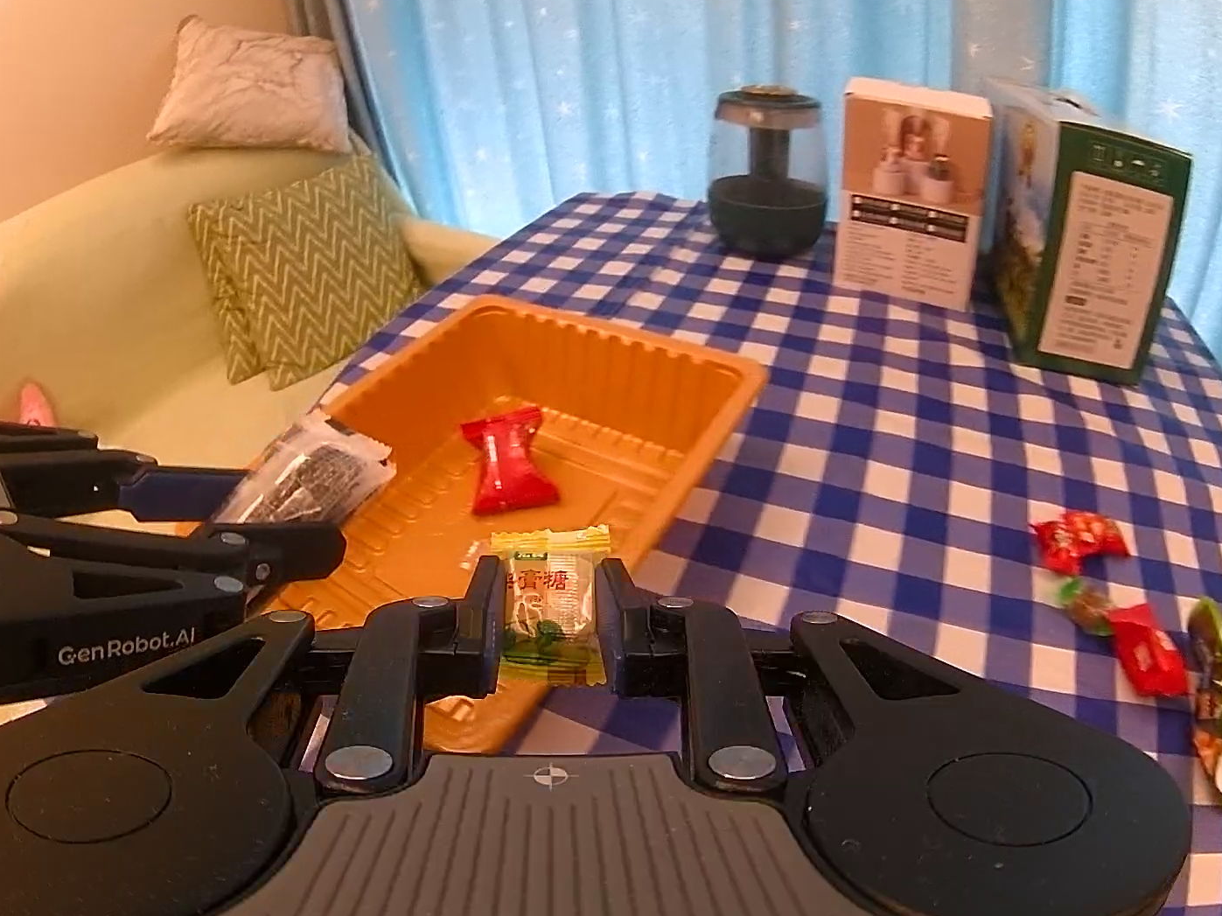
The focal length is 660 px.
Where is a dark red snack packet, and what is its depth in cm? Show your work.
Pixel: (509, 481)
Edge pixels: (502, 413), (516, 509)
Apparent size = sqrt((516 - 502)**2 + (509 - 413)**2) = 97 px
Real size ~ 5.9 cm
Depth = focal length * real size / apparent size = 660 * 5.9 / 97 = 40.1 cm
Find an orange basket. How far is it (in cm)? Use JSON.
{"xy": [640, 414], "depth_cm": 40.8}
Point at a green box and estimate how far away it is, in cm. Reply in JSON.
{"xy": [1087, 224], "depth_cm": 33.9}
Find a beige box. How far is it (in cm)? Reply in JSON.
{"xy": [912, 145], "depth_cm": 45.0}
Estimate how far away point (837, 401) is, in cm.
41.9
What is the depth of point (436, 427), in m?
0.427
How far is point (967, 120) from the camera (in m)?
0.410
